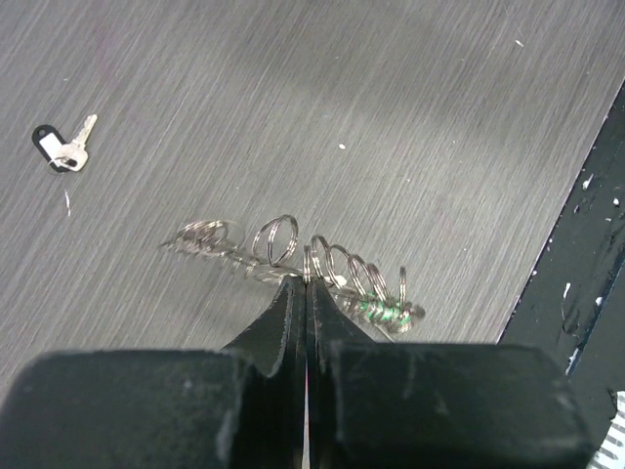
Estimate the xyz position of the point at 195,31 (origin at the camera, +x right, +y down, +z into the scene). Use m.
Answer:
(-0.105, -0.184, 0.341)

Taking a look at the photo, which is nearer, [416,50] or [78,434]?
[78,434]

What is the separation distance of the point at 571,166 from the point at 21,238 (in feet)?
1.55

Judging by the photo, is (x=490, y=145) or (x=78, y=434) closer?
(x=78, y=434)

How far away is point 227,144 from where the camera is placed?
0.33 meters

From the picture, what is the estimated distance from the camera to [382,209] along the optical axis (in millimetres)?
323

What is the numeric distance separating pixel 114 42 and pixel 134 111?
0.07m

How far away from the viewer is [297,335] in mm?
87

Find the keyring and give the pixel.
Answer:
[279, 240]

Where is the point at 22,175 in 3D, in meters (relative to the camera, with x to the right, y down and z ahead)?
(-0.251, -0.053, 0.327)

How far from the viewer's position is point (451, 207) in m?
0.32

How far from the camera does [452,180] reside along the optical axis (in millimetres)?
325

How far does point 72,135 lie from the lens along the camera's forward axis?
0.33 meters

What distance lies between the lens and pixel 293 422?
0.222 ft

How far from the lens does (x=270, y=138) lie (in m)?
0.33

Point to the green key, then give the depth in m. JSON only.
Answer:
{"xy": [383, 312], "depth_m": 0.306}

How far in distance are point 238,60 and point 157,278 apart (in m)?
0.20

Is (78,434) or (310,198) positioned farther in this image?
(310,198)
